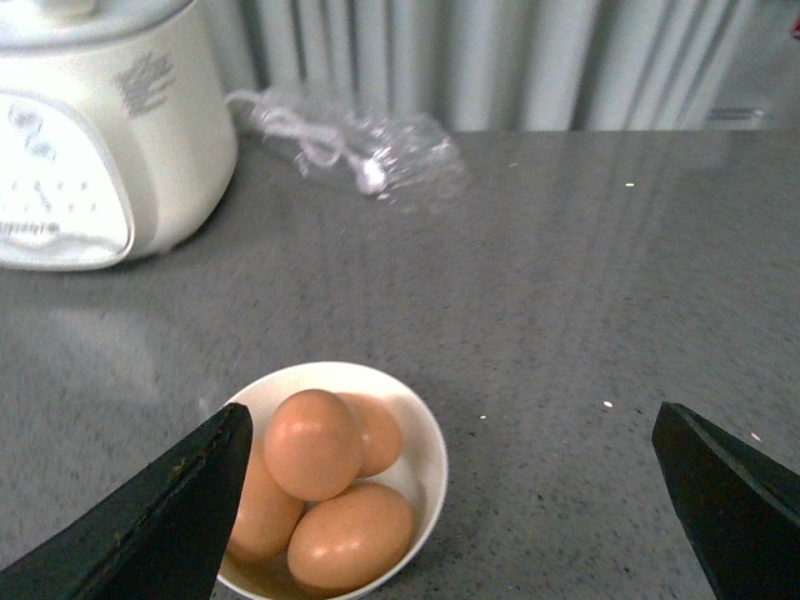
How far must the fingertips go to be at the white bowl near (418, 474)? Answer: 0.152 m
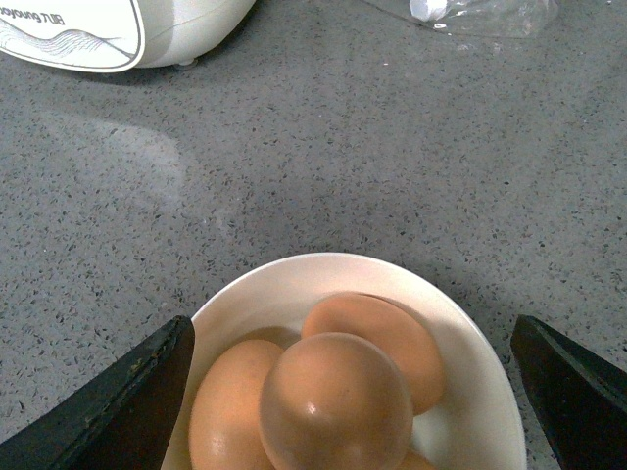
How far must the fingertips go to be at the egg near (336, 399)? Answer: 0.019 m
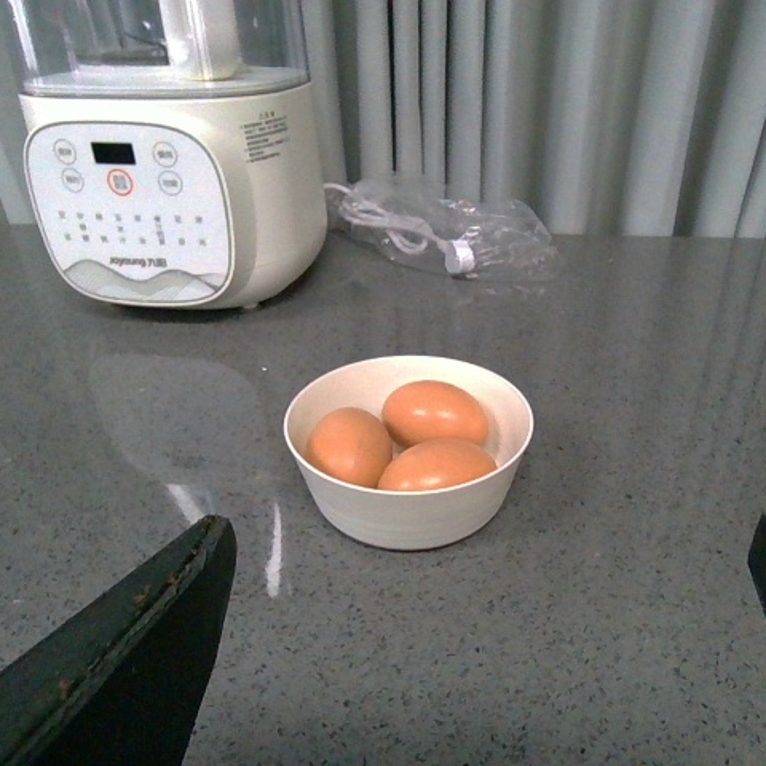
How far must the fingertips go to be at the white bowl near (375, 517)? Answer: 0.175 m
